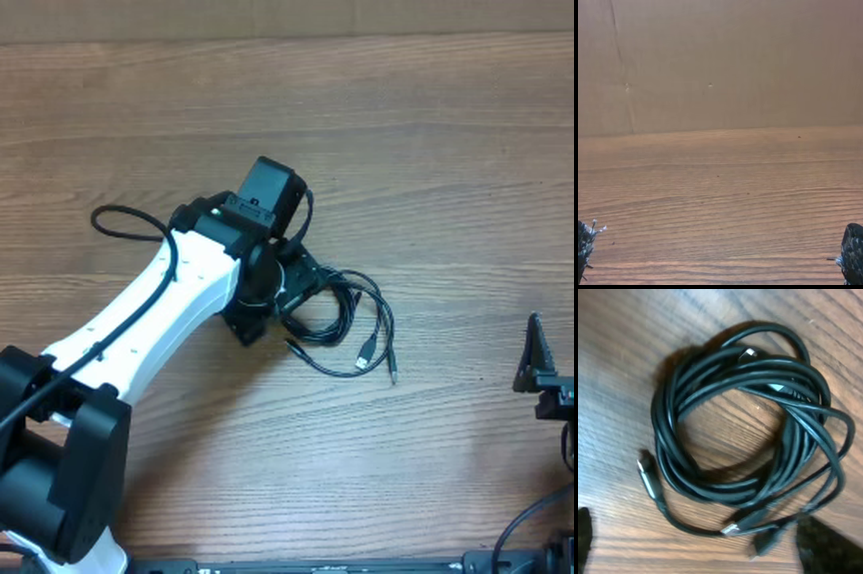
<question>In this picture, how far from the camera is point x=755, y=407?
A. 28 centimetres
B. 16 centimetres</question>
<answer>B</answer>
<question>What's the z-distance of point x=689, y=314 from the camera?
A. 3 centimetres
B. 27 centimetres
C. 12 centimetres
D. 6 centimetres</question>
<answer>C</answer>
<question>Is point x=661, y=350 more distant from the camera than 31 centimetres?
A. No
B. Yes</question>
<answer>A</answer>
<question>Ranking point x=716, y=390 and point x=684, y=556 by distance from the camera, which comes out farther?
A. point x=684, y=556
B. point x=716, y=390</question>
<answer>A</answer>
